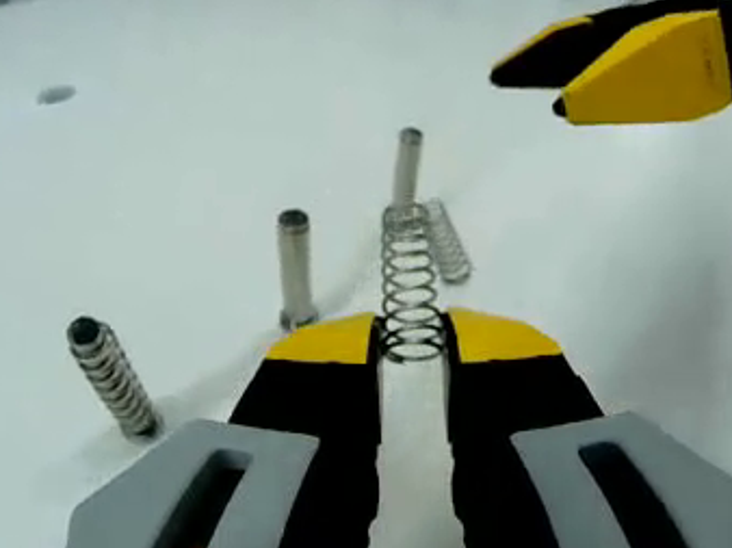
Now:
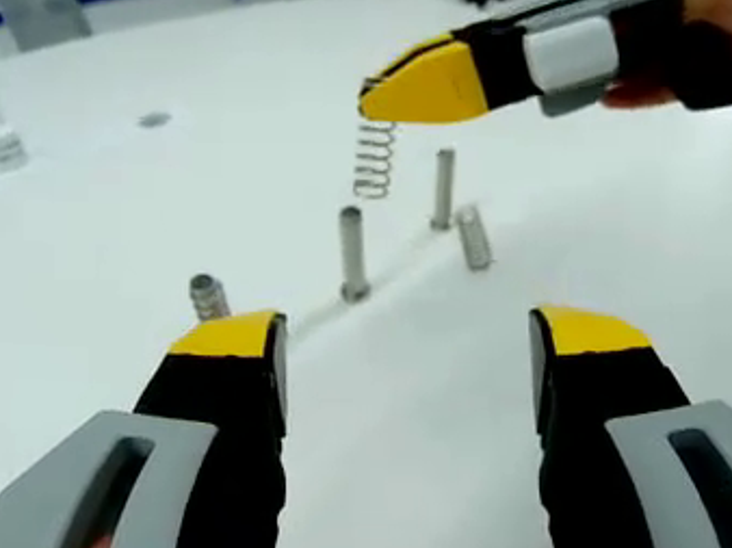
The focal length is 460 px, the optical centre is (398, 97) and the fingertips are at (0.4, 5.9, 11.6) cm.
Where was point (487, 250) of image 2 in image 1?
[463, 258]
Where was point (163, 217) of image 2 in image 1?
[57, 215]
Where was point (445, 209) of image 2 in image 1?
[405, 204]
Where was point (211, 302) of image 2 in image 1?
[100, 356]
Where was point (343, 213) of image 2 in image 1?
[283, 218]
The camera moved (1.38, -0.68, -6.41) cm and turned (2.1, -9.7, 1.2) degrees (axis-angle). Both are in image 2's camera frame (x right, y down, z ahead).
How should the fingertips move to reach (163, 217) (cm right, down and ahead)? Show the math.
Match in image 1: (57, 215)
Lens distortion: too large to triangulate
Depth by eye ≈ 29.8 cm
Right of the camera ≈ -17.3 cm
Down from the camera ≈ 8.9 cm
From the fingertips = (right, down, depth) - fingertips = (-17.3, 8.9, 29.8) - (0.4, 5.9, 11.6) = (-17.7, 3.0, 18.2) cm
Would closing now pinch that exact spot? no
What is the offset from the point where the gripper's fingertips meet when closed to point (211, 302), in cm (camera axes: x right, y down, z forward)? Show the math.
Match in image 1: (100, 356)
Lens distortion: too large to triangulate
Depth by eye ≈ 16.8 cm
Right of the camera ≈ -7.9 cm
Down from the camera ≈ 8.6 cm
From the fingertips = (right, down, depth) - fingertips = (-7.9, 8.6, 16.8) - (0.4, 5.9, 11.6) = (-8.3, 2.7, 5.2) cm
Would closing now pinch that exact spot? no
